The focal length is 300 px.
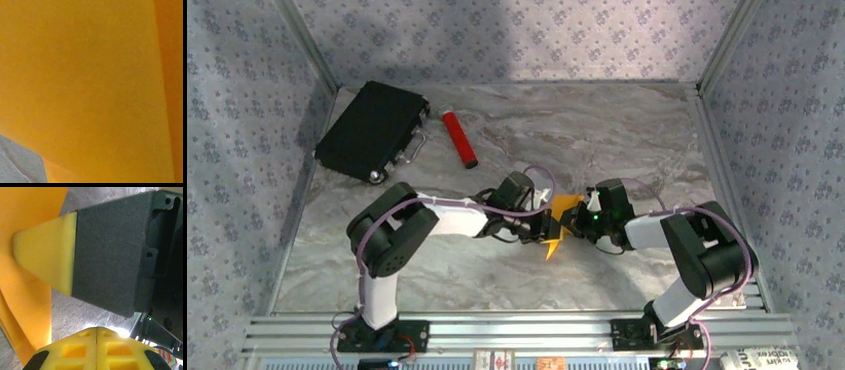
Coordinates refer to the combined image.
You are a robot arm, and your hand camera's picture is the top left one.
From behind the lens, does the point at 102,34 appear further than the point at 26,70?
No

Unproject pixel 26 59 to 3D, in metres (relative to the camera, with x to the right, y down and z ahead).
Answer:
(-0.021, -0.010, 0.097)

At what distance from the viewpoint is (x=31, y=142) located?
4.25 inches

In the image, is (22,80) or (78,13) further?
(22,80)

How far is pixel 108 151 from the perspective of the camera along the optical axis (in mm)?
79

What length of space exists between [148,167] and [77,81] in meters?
0.028

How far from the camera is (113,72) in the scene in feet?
0.234

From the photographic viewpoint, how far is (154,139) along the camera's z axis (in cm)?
6.8

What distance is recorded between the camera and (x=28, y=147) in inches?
4.40

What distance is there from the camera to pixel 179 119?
63 millimetres

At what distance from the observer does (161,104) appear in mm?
65

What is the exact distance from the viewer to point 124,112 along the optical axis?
7.2 cm

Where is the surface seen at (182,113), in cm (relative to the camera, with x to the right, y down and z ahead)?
(1.8, 0.4, 6.2)

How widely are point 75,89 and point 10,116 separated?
45mm

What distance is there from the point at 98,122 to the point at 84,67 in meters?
0.015

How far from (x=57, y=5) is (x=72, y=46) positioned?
1.2 centimetres

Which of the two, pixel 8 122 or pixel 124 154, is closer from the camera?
pixel 124 154

